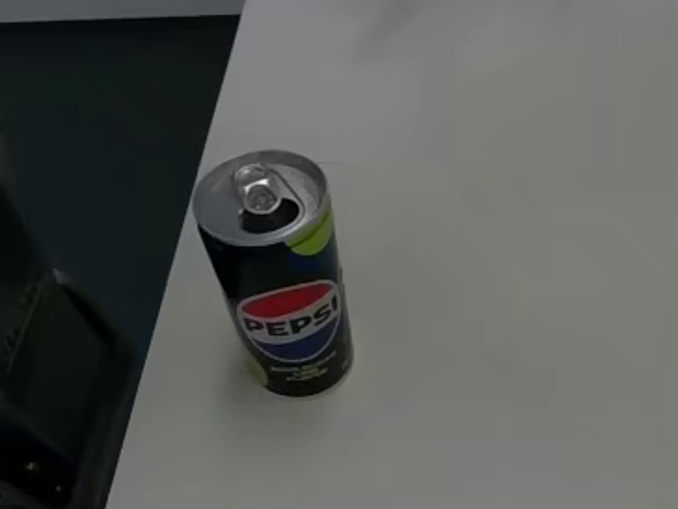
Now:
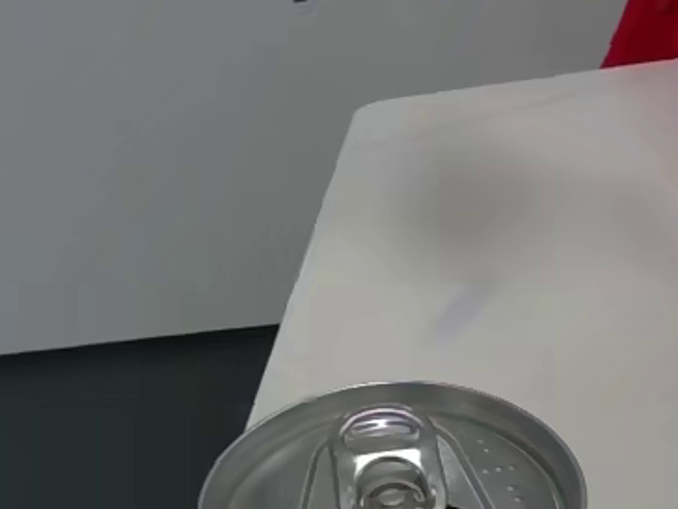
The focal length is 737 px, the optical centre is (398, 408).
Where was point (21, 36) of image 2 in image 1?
out of view
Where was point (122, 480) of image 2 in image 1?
[71, 169]
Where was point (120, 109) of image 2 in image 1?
out of view
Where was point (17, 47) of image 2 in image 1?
out of view
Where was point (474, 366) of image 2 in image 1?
[388, 74]
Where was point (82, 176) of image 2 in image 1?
out of view
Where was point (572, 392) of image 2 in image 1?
[456, 100]
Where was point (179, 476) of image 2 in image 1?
[128, 168]
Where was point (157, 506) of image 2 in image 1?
[109, 196]
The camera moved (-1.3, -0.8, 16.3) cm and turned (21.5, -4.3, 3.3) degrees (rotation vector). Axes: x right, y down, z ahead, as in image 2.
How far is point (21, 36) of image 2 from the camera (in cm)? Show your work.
Match in image 1: out of view, so can't triangulate
Estimated depth ~ 153.1 cm
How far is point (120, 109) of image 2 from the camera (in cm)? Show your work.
Match in image 1: out of view, so can't triangulate
Estimated depth ~ 161.3 cm
